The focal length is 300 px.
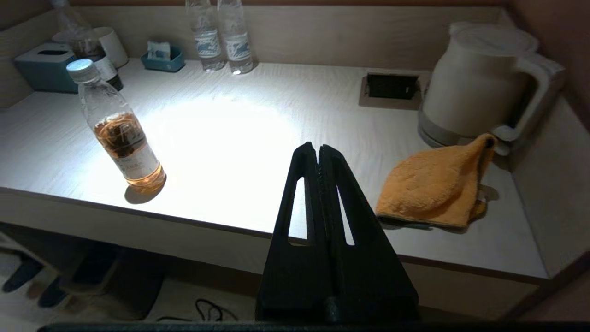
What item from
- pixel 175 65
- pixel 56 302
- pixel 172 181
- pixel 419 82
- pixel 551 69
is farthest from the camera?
pixel 56 302

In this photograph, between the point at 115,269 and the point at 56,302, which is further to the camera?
the point at 56,302

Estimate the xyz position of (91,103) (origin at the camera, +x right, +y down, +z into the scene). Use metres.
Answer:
(-0.283, -0.088, 0.408)

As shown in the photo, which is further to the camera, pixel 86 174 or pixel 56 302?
pixel 56 302

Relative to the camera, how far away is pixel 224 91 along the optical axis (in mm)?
745

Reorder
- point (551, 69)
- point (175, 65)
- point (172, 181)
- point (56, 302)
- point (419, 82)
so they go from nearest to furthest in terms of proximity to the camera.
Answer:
point (551, 69) < point (172, 181) < point (419, 82) < point (175, 65) < point (56, 302)

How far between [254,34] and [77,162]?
20.11 inches

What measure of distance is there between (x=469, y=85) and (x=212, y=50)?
0.618 meters

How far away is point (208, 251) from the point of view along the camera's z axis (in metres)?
0.554

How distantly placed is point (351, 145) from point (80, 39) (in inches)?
25.99

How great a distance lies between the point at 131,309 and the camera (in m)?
1.043

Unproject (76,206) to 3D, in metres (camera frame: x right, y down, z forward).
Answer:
(-0.405, 0.072, 0.543)

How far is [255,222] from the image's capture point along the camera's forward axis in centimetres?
47.0

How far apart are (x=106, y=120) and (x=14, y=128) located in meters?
0.492

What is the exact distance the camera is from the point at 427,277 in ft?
1.427

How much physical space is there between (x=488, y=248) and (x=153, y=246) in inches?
23.16

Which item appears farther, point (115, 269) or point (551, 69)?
point (115, 269)

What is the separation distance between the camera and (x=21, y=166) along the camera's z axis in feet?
2.009

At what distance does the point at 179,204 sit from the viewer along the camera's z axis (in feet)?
1.664

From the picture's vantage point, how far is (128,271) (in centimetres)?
101.5

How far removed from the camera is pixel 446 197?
41.8 centimetres

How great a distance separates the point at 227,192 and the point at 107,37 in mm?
653

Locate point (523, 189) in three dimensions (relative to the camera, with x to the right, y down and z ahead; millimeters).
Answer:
(346, 34, 445)
